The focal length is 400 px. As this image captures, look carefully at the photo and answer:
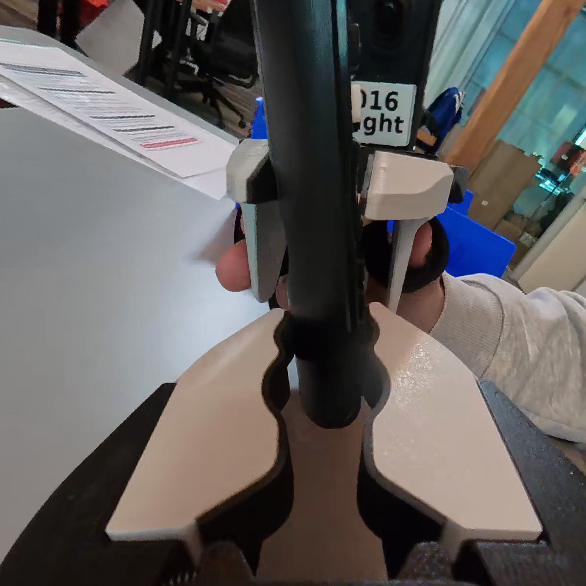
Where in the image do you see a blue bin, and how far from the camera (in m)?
[474,245], 0.393 m

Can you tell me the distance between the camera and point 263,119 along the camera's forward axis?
0.37m

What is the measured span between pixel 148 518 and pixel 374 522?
4.0 cm

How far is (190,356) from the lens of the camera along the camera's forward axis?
233 millimetres

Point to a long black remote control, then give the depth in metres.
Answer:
(304, 69), 0.087 metres

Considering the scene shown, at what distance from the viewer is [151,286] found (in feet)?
0.89

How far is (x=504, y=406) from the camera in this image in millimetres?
80

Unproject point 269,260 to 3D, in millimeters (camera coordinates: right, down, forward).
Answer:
(-8, -11, 158)

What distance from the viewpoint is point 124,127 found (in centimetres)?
48.3

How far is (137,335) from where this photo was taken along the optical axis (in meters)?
0.23

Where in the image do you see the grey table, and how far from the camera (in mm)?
[9,276], 232 mm

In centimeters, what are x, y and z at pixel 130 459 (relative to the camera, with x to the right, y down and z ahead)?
(-3.0, 3.2, 7.5)

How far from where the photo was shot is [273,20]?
85 mm

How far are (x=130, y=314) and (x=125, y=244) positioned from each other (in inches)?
3.00

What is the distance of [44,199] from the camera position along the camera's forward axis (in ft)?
1.00

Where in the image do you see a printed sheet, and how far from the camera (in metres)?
(87,95), 0.514 metres

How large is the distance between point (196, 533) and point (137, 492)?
0.56 inches
